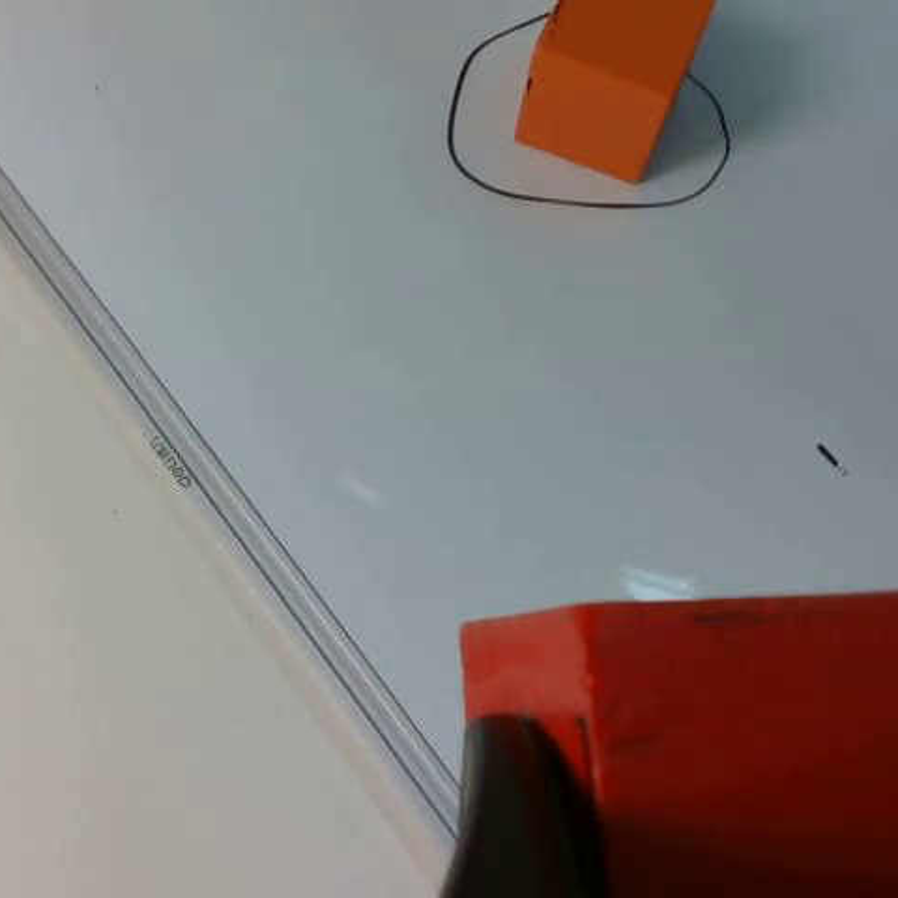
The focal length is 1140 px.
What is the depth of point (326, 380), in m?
0.409
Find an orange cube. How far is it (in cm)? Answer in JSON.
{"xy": [612, 60], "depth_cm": 39.5}
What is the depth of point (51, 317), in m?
0.421
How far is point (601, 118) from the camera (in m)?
0.415
